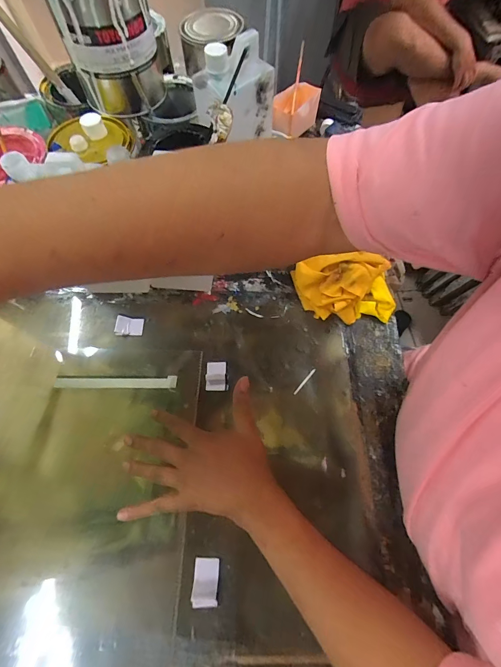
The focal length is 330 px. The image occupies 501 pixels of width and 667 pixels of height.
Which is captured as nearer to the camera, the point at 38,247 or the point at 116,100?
the point at 38,247

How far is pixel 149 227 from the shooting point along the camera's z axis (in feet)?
0.541

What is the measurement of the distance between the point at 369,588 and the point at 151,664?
0.771 feet

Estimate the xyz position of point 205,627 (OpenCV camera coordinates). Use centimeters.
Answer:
(-4.7, 30.9, 36.1)

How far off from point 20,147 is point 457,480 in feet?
2.139

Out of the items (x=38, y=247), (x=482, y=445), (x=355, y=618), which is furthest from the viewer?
(x=355, y=618)

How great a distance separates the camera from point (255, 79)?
1.284 ft

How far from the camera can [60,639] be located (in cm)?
36.0

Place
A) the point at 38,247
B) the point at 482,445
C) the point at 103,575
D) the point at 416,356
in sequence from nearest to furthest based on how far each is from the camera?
the point at 38,247
the point at 482,445
the point at 103,575
the point at 416,356

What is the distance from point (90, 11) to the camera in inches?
13.12

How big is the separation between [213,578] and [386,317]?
15.72 inches

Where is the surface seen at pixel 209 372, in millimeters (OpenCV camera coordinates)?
(-56, 53, 460)

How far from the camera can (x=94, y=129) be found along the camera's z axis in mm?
404

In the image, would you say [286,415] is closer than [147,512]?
No

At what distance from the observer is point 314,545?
1.107 ft

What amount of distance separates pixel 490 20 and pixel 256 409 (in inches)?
78.19

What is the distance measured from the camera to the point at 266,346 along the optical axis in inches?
18.97

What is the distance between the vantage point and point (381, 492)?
0.408m

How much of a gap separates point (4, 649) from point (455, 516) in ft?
1.519

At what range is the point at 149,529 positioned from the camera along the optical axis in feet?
1.341

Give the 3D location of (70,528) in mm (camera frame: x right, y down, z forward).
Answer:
(-229, 248, 438)

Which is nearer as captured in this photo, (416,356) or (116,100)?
(116,100)

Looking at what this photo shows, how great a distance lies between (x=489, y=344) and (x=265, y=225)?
0.191m
